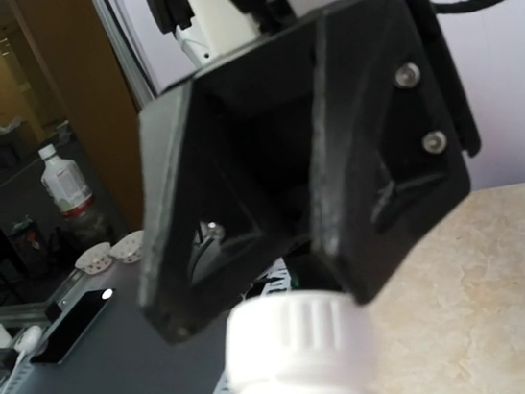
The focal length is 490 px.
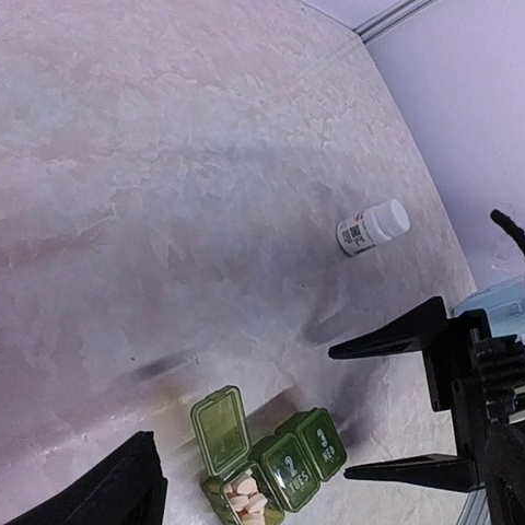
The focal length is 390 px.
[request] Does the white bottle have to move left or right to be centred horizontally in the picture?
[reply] left
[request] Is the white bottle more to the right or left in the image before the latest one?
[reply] left
